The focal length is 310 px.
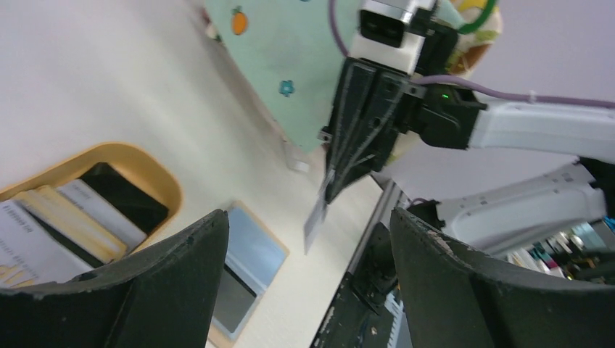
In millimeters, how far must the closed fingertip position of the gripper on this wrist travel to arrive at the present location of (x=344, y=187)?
138

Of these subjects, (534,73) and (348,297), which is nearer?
(348,297)

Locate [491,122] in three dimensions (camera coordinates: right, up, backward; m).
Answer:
(0.198, 0.059, -0.345)

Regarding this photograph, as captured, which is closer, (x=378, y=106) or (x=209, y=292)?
(x=209, y=292)

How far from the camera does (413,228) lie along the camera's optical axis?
112mm

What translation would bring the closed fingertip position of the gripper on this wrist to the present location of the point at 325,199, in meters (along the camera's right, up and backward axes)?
(0.013, -0.002, -0.119)

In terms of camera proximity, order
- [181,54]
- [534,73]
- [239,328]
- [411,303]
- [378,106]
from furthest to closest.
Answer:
[534,73]
[181,54]
[239,328]
[378,106]
[411,303]

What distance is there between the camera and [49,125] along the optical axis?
1.037 ft

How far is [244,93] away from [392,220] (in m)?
0.500

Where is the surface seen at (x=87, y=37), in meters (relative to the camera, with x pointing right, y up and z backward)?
(-0.295, 0.181, -0.406)

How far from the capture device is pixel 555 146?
0.357m

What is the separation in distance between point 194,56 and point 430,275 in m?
0.556

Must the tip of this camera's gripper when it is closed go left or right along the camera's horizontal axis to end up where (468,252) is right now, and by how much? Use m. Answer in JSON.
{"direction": "right", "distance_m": 0.047}

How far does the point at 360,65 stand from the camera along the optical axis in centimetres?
27.0

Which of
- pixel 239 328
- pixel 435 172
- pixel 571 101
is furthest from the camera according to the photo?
pixel 435 172

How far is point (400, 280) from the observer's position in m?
0.129

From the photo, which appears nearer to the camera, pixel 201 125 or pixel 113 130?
pixel 113 130

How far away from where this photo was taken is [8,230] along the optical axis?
0.220 metres

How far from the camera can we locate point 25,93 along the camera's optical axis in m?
0.316

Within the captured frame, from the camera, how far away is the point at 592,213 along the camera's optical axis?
393mm

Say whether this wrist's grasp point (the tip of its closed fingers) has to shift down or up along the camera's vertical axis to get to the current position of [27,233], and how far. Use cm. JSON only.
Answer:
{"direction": "down", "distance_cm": 2.4}

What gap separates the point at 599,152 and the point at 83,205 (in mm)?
541

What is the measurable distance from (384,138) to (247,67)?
0.901 ft

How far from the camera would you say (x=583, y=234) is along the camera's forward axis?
1.167 m

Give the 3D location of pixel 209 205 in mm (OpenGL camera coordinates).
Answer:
(-131, -39, -396)

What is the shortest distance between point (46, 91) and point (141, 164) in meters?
0.128

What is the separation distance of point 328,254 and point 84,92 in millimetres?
391
